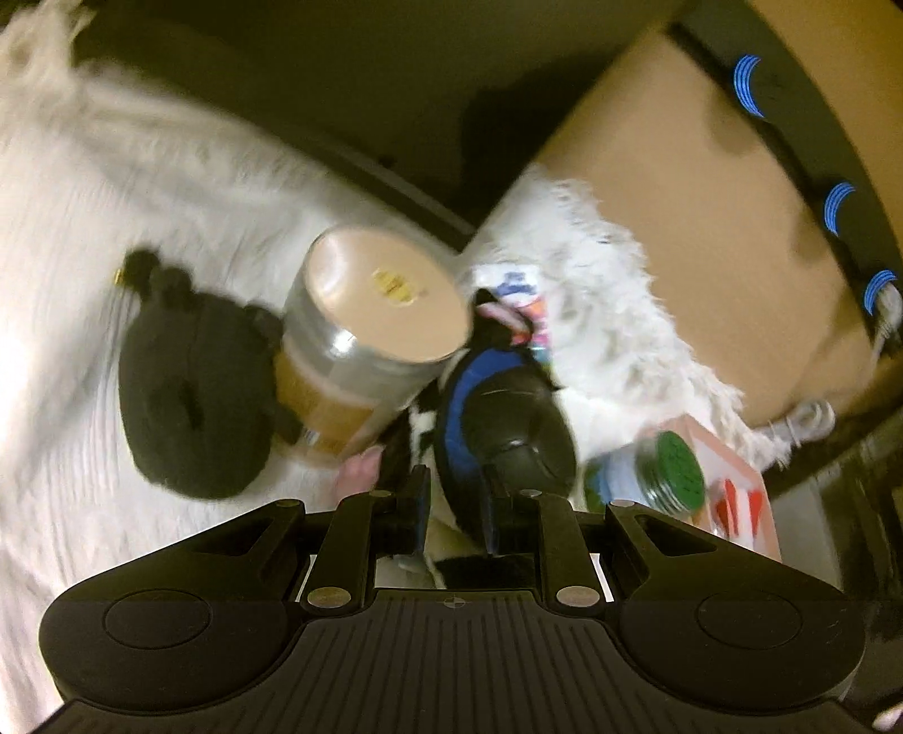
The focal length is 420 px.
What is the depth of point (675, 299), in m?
0.388
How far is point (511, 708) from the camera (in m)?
0.038
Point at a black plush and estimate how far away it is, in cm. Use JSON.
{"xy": [202, 411], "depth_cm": 14.1}
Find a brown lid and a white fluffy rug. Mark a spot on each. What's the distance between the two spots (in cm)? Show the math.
Brown lid: at (374, 284), depth ≈ 16.7 cm
White fluffy rug: at (249, 197), depth ≈ 25.7 cm
Offset across the image ≈ 14.6 cm
Depth offset = 25.7 − 16.7 = 9.0 cm
Total distance = √(offset across the image² + depth offset²) = √(14.6² + 9.0²) = 17.2 cm
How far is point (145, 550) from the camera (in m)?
0.139
